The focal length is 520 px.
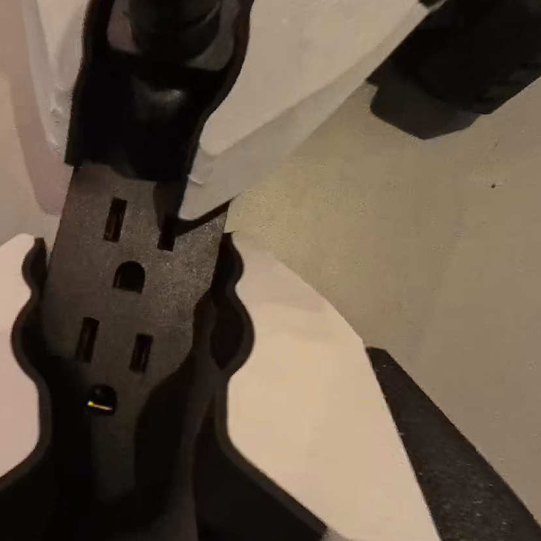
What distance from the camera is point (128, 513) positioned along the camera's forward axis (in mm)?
112

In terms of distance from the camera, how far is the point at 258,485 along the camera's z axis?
0.069 metres

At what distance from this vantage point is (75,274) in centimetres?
11.2

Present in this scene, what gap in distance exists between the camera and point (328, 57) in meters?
0.093

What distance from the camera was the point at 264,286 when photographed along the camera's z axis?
11.0 cm

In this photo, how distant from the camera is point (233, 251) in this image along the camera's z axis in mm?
122

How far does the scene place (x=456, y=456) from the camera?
8.2 cm

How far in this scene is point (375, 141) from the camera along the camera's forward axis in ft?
0.532
